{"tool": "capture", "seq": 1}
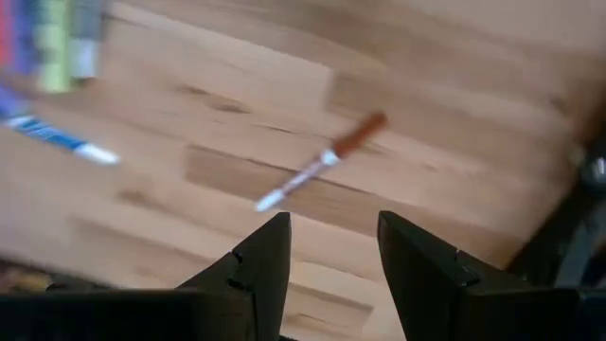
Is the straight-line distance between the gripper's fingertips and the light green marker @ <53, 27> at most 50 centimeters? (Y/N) Y
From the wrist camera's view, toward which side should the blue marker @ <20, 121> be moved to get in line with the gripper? Right
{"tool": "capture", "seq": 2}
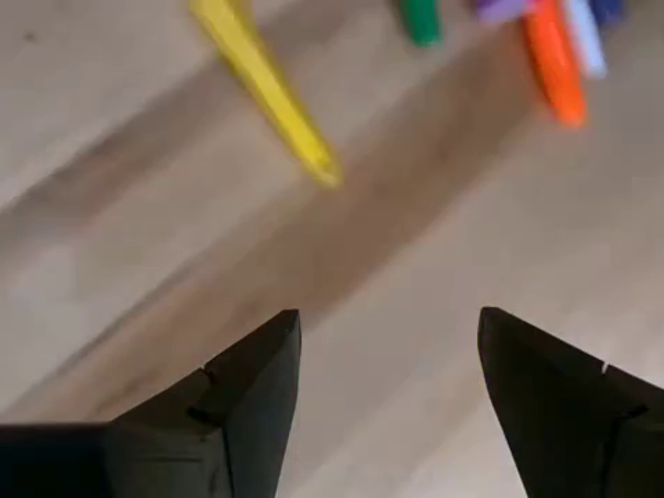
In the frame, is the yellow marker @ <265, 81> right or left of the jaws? Left
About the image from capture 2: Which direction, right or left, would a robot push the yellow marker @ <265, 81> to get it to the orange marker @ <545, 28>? Right
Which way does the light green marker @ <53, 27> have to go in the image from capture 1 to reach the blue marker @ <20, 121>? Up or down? Down
